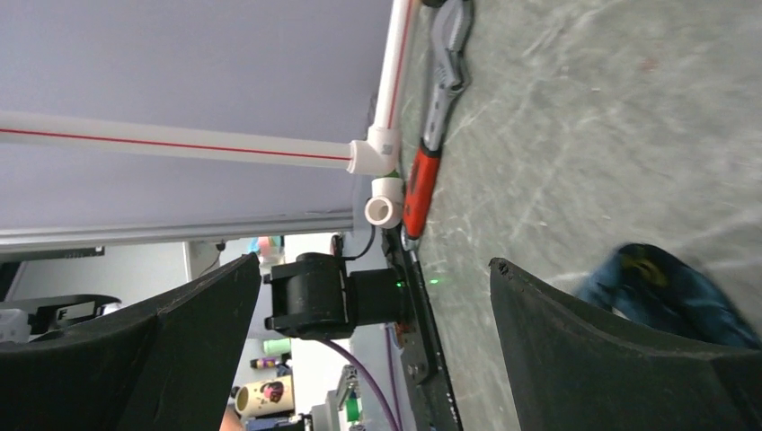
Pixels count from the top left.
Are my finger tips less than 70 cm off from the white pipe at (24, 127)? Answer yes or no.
Yes.

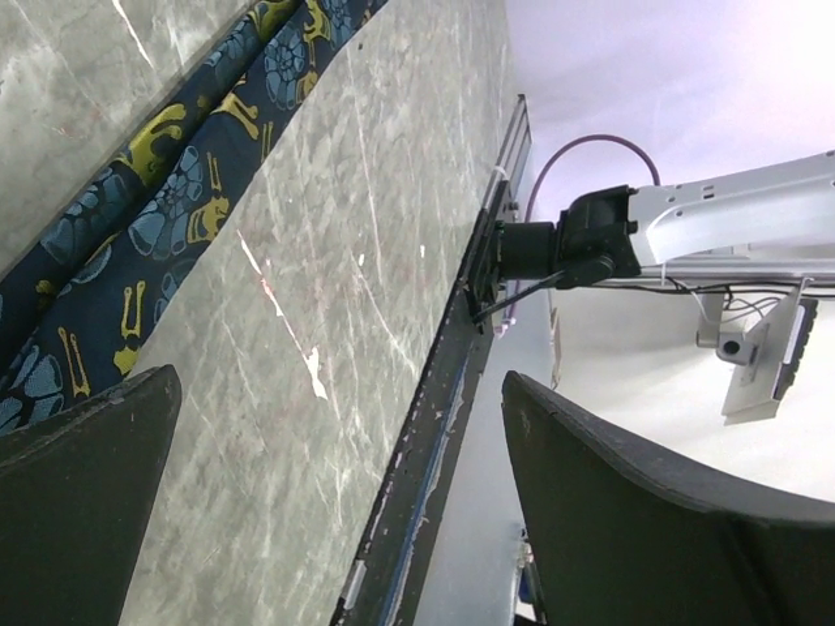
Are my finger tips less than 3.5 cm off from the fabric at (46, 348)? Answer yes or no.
No.

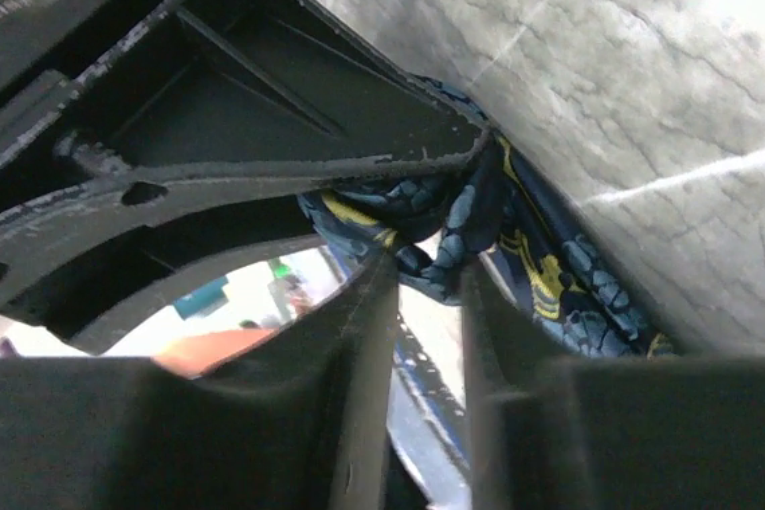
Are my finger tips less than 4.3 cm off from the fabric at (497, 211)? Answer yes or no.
Yes.

